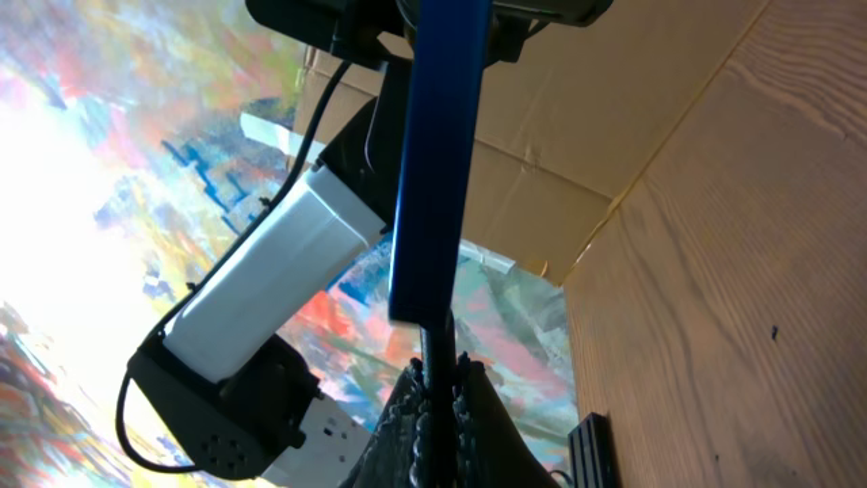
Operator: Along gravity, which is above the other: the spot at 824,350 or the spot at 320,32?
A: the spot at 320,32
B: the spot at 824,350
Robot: A
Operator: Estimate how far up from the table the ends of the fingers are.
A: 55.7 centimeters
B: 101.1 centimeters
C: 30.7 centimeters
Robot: C
